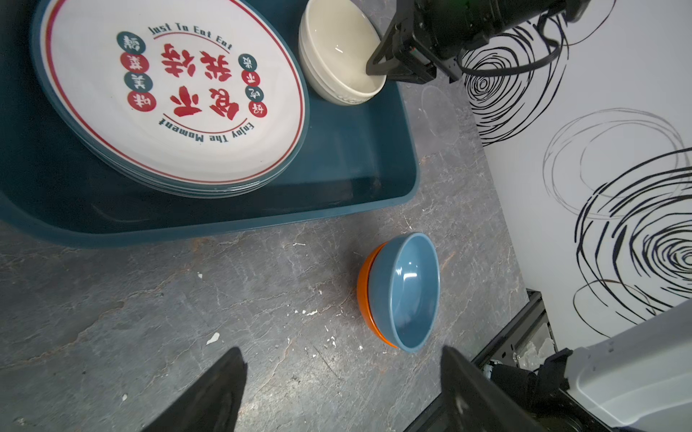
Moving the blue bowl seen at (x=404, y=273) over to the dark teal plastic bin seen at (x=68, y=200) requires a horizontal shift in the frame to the left.
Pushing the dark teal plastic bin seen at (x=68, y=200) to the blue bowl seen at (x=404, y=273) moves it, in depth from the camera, farther
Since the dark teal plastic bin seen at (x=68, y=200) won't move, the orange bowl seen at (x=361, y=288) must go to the left in the image to meet it.
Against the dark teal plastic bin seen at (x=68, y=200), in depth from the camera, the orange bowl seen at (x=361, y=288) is farther.
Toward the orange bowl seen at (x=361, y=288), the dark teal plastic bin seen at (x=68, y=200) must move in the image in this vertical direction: down.
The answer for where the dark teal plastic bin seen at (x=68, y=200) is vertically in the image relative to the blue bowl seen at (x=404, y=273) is up.
